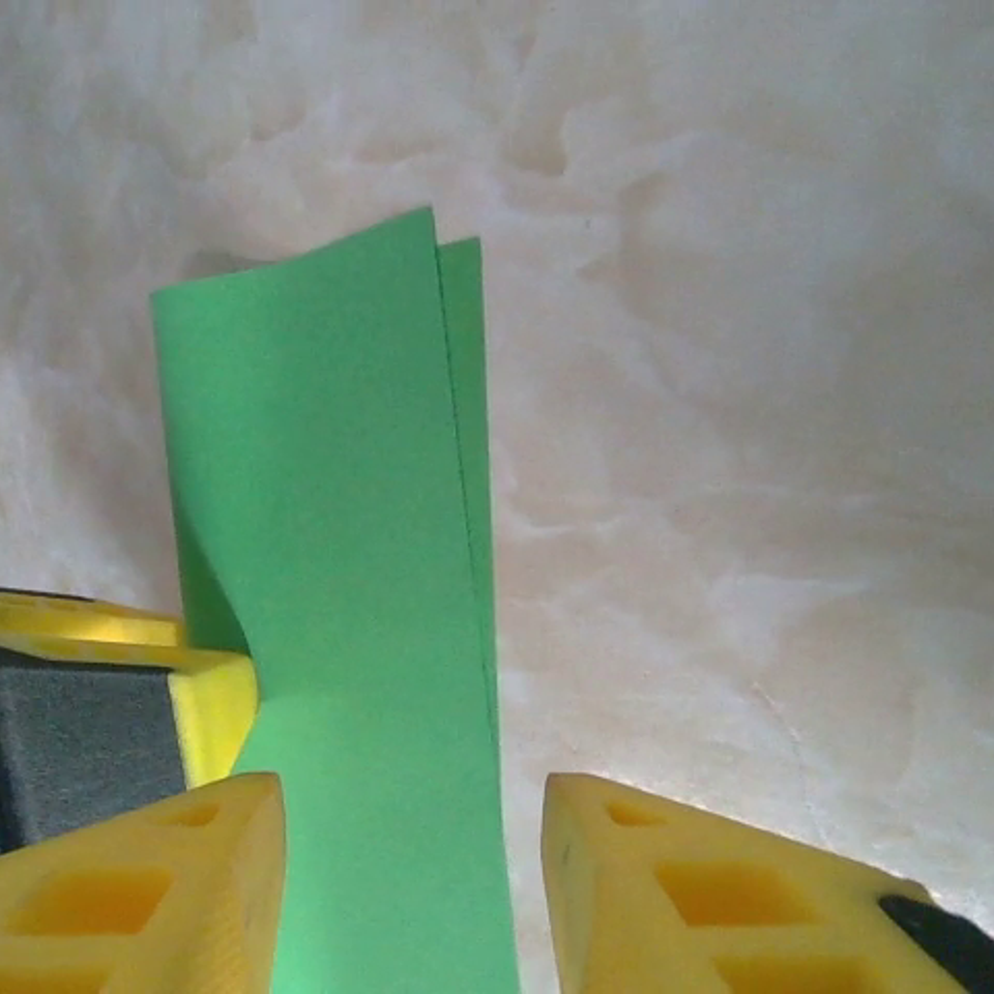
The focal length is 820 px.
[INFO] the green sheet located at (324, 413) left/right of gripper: Left.
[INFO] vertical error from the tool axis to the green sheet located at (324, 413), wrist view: 1.1 cm up.
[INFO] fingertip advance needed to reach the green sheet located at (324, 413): 10.6 cm.
